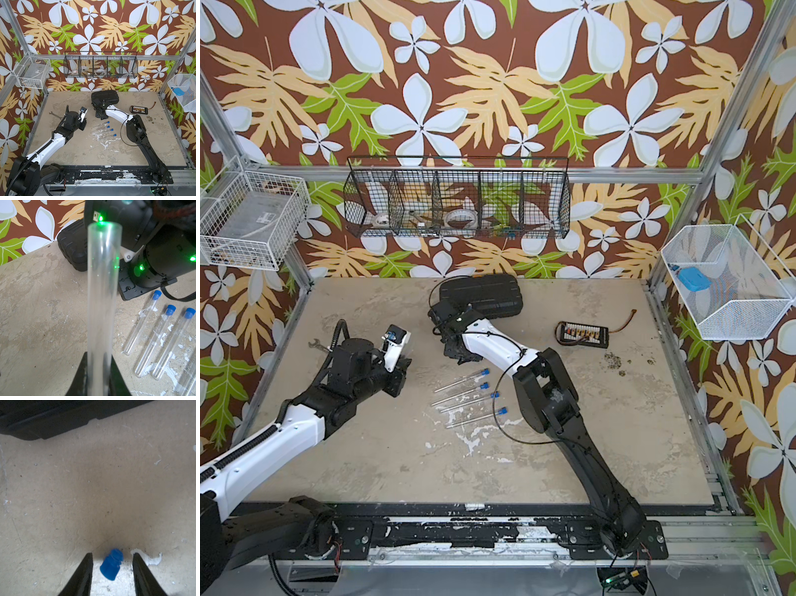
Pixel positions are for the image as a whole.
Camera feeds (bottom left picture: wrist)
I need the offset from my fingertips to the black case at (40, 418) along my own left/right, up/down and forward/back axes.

4.9 cm to the left, 9.8 cm up, 2.6 cm forward.

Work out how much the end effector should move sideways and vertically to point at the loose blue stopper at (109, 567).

0.3 cm to the left, 0.7 cm down.

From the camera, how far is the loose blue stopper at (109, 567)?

9.6 cm.

